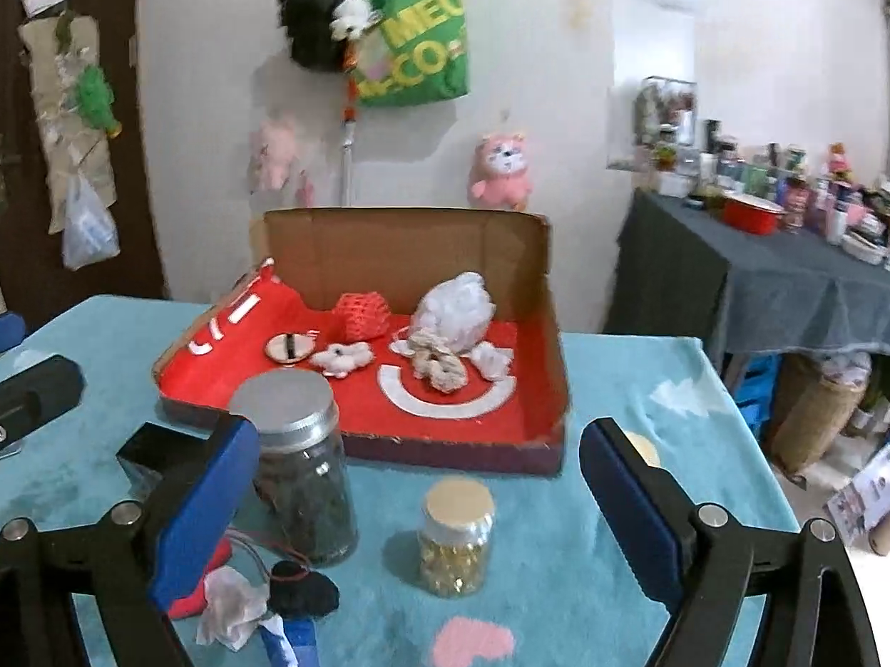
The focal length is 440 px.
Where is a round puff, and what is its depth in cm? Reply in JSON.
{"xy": [289, 346], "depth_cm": 47.7}
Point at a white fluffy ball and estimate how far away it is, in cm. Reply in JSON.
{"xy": [456, 311], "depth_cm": 45.9}
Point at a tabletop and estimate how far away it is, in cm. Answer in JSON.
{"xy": [635, 389], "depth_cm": 40.8}
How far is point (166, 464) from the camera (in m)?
0.241
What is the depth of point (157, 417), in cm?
37.9
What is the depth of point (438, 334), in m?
0.460
